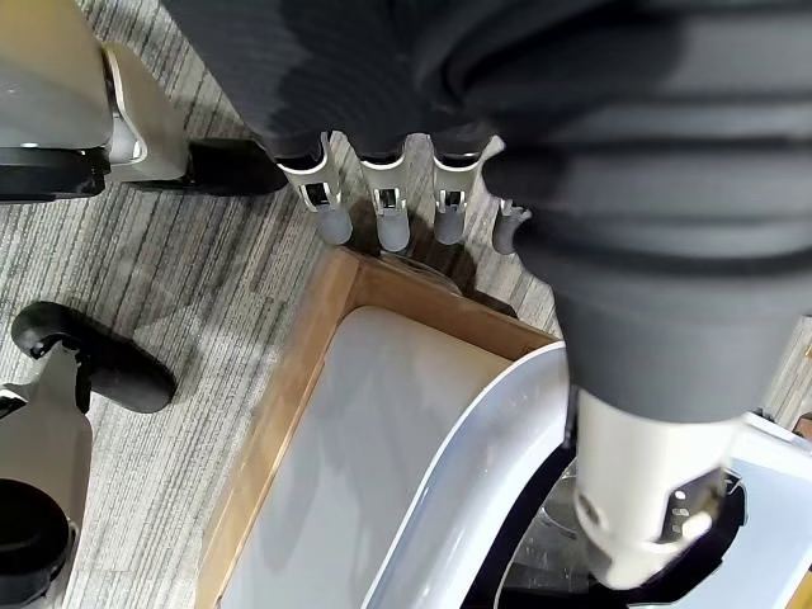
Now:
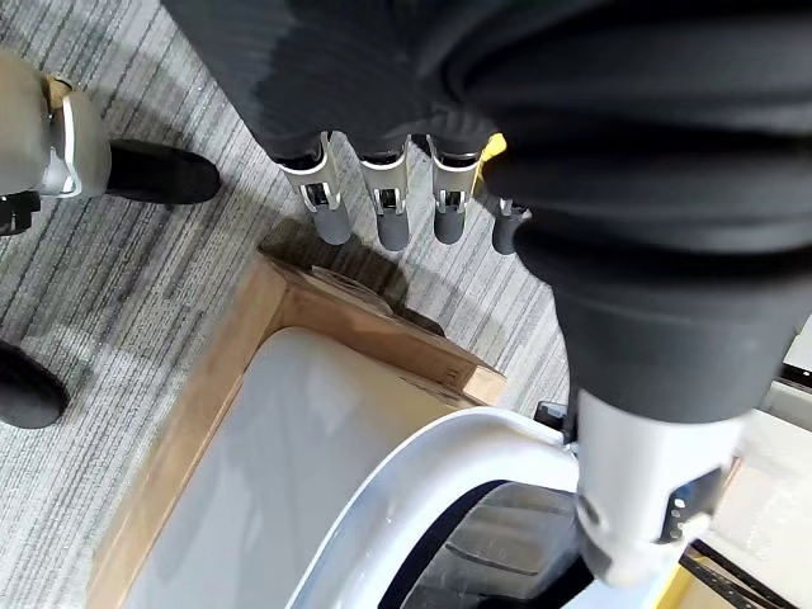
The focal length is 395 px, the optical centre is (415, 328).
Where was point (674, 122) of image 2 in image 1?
on the gripper
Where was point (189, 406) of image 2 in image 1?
[278, 391]
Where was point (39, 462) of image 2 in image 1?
[153, 446]
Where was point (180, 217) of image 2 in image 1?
[259, 213]
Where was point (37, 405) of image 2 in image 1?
[150, 391]
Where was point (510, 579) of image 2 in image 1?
hidden
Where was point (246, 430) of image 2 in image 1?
[332, 406]
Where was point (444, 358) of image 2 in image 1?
[520, 335]
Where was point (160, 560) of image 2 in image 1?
[260, 533]
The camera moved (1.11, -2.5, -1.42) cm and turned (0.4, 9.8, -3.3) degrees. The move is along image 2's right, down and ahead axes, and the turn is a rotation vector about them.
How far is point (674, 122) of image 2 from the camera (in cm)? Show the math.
In image 1: it moves with the camera, so can't triangulate
Depth: about 4.4 cm
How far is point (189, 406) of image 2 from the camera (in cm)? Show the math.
In image 1: (278, 391)
Lens distortion: small
With the camera's turn undone = (278, 391) rotated by (-0.4, -9.8, 3.3) degrees = (193, 388)
Shift in y = 388 - 406 = -18 px
Pixels from centre = 388 - 328 = 60 px
Depth = (focal length * move down - pixels from centre * move ahead) / shift = (395 * (-2.5) - 60 * (-1.42)) / (-18) = (-987.5 - (-85.2)) / (-18) = -902.3 / (-18) = 50.1 cm
